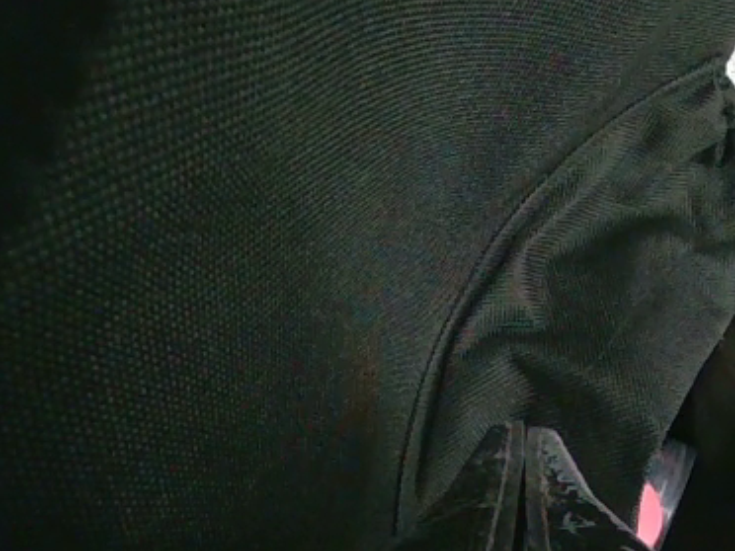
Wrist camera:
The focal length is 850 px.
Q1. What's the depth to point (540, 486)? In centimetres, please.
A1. 10.8 centimetres

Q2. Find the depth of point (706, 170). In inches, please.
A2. 8.9 inches

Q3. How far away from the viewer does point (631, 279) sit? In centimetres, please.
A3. 21.0 centimetres

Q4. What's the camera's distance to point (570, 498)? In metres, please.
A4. 0.102 metres

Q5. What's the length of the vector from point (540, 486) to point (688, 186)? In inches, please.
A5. 5.5 inches

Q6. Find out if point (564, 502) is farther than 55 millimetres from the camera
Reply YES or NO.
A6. YES

